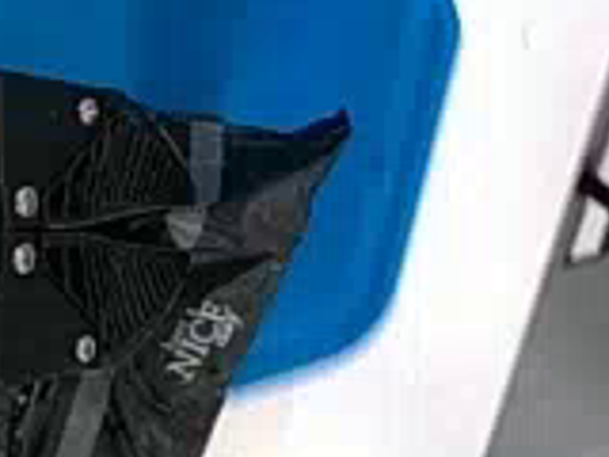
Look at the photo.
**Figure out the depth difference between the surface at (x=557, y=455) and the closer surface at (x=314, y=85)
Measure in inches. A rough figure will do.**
Around 86 inches, I think.

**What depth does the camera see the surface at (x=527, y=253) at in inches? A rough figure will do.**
The surface at (x=527, y=253) sits about 17 inches away.

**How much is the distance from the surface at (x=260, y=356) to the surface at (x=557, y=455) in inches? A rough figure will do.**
Looks like 96 inches.

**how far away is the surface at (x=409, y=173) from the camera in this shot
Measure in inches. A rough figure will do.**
It's 10 inches away.

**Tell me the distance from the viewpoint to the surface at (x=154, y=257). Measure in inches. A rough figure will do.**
8 inches from the camera.

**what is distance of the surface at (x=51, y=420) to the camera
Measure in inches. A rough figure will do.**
Close to 9 inches.

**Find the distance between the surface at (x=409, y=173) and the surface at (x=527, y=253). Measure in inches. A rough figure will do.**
I get 8 inches.

